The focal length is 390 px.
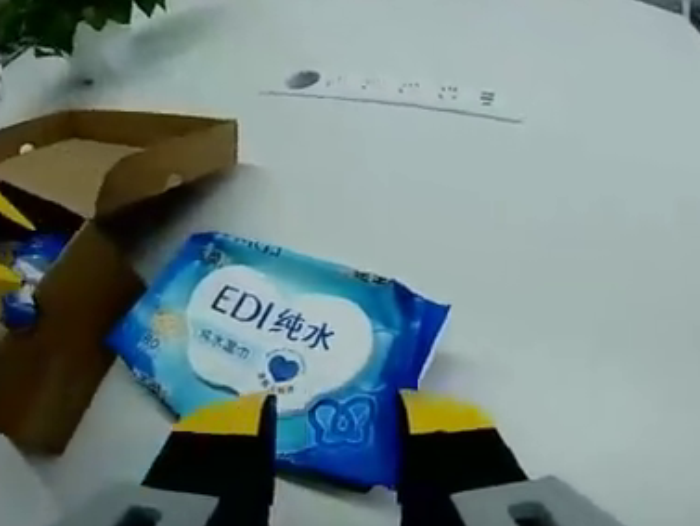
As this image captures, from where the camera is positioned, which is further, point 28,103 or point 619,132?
point 28,103

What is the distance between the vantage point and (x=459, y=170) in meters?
0.307

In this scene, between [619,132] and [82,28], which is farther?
[82,28]

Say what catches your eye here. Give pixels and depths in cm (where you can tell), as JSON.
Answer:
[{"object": "white round table", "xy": [608, 175], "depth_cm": 28.3}, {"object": "box lid", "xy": [117, 155]}, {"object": "open cardboard shoe box", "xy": [69, 268], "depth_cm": 19.3}, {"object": "cable strip", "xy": [414, 92]}]

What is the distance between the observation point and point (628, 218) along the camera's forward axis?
0.256 metres

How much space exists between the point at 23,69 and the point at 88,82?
74.9 centimetres

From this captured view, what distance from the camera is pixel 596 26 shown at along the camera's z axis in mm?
456

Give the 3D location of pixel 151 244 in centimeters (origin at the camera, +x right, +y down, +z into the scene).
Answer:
(-16.9, -1.3, 30.4)

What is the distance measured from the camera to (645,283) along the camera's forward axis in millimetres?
224

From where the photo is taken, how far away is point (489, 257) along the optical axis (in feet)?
0.844

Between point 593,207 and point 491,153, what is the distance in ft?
0.330

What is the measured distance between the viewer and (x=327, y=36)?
0.491 metres

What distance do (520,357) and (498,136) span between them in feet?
0.673

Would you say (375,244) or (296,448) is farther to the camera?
(375,244)

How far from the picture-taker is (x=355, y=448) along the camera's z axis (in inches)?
6.51

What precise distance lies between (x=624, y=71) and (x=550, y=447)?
0.470m

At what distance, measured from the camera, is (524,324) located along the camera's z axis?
226 millimetres

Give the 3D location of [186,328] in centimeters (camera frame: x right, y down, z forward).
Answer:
(-9.3, 3.9, 21.0)
